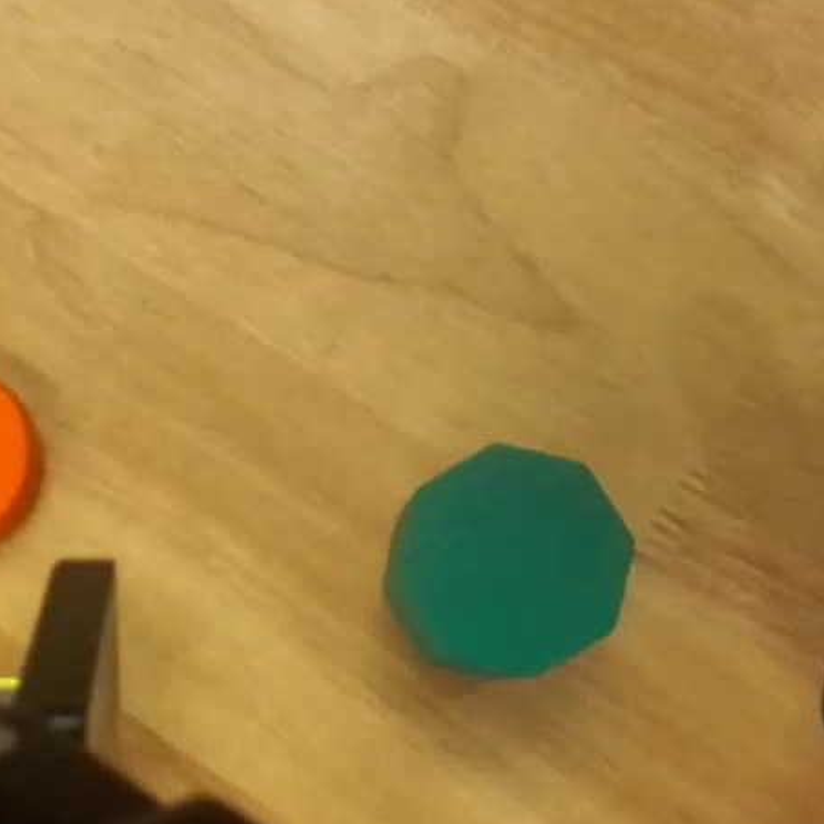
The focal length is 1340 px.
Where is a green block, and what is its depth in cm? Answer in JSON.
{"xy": [513, 566], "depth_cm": 22.1}
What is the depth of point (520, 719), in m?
0.256
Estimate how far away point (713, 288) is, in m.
0.267
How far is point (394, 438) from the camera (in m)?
0.266
